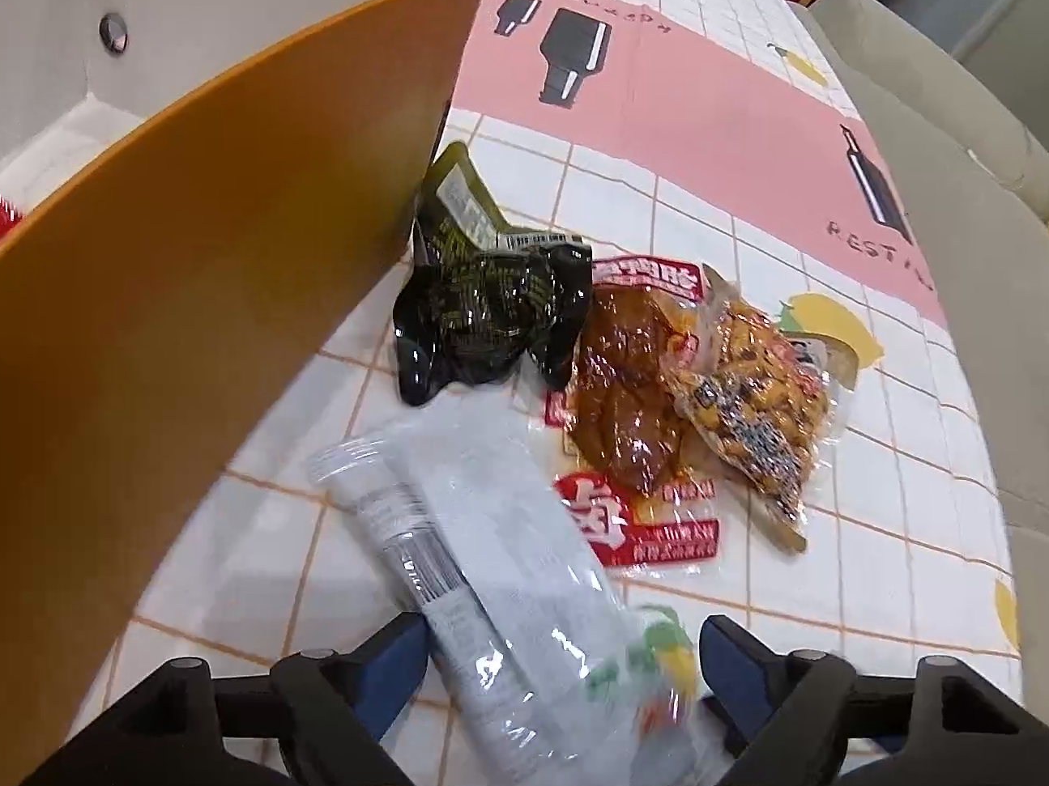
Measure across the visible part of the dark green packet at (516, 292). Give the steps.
True size: about 5.8 cm
Opposite edges: (413, 268), (587, 309)
Size in the image = sqrt((587 - 413)^2 + (309 - 268)^2) = 179 px
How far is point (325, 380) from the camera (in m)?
0.179
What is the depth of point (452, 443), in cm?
17.8
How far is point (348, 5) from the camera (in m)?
0.129
